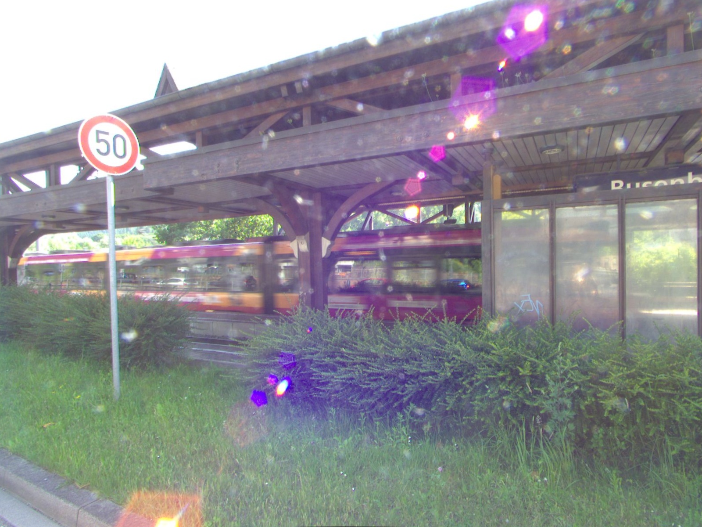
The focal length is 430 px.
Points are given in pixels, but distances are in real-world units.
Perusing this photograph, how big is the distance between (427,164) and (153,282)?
2342cm

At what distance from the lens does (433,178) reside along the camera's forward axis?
660 cm

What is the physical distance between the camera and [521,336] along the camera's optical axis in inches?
157

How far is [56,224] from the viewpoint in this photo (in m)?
10.6

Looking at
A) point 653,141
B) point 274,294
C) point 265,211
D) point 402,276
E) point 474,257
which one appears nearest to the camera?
point 653,141

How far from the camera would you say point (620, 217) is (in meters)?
4.07

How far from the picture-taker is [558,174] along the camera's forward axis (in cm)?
607

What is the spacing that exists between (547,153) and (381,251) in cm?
1066

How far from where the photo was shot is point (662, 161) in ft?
17.1

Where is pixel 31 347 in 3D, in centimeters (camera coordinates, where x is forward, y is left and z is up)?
(739, 555, -141)

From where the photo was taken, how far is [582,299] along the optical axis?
12.3 meters

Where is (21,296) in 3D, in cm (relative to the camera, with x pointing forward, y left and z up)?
(787, 610, -58)

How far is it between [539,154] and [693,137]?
1.44 meters

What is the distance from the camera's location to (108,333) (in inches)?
233

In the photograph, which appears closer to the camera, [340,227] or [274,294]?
[340,227]

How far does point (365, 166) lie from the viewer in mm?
5437

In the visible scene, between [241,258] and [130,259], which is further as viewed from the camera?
[130,259]

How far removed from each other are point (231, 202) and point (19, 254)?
7.86 metres

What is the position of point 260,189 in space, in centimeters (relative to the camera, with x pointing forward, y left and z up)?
(701, 147, 115)

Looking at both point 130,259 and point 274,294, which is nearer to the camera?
point 274,294

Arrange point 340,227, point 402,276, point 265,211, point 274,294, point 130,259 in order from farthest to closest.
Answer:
point 130,259
point 274,294
point 402,276
point 265,211
point 340,227

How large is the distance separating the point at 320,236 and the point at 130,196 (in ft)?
10.2

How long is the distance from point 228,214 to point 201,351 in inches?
123
